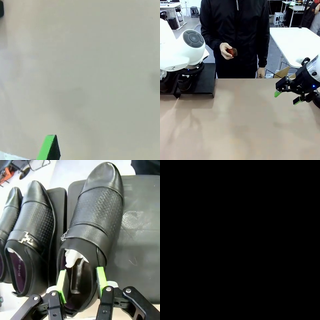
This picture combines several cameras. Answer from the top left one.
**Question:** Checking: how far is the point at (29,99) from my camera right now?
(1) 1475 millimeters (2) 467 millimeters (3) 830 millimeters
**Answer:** 2

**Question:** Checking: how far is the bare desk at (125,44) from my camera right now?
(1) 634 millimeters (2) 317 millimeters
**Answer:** 2

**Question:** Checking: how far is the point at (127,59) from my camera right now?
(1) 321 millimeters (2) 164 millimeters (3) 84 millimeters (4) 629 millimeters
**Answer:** 1

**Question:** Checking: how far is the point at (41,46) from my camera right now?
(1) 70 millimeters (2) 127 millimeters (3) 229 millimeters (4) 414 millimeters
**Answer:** 4

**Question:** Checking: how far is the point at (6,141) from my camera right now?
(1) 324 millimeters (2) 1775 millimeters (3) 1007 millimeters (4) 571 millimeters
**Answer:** 4

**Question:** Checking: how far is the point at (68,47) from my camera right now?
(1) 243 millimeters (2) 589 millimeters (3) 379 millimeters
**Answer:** 3

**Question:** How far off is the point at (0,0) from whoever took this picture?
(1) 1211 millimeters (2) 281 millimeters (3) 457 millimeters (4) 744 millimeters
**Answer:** 3

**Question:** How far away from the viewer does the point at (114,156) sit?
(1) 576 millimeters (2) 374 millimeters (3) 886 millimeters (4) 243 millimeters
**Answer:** 2

